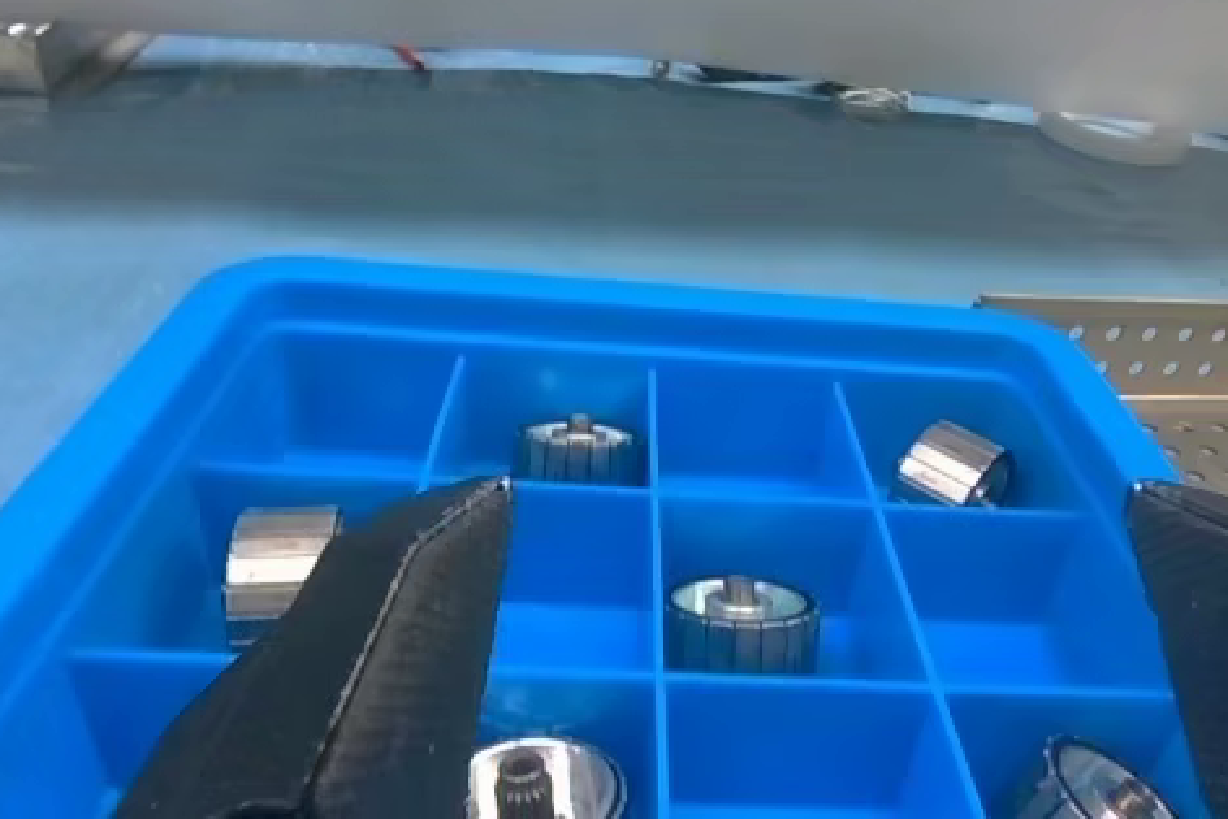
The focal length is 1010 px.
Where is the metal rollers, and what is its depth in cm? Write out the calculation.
Position in the image: (742, 620)
Opposite edges: (667, 624), (818, 624)
Span in the image = 818 - 667 = 151 px
Real span ≈ 3.2 cm
Distance from the camera = focal length × real span / span in the image = 1010 × 3.2 / 151 = 21.4 cm
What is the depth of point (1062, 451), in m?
0.257
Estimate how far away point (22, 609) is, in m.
0.162
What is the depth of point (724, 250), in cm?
45.0
